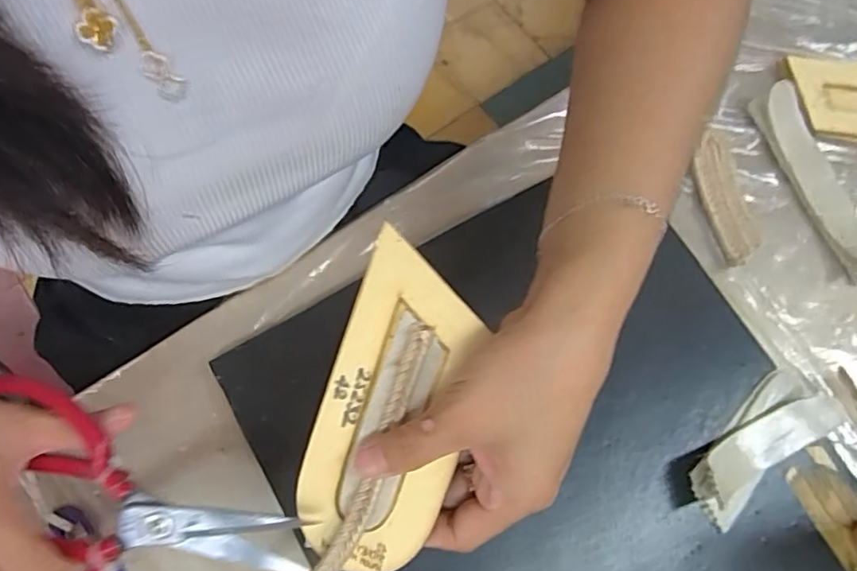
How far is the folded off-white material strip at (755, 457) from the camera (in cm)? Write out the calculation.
Opposite edges: (702, 506), (825, 392)
True size ≈ 9.5 cm
Size in pixels = √((825 - 702)² + (506 - 392)²) = 168 px
Focal length ≈ 590 px
Depth = focal length · true size / size in pixels = 590 · 9.5 / 168 = 33.4 cm
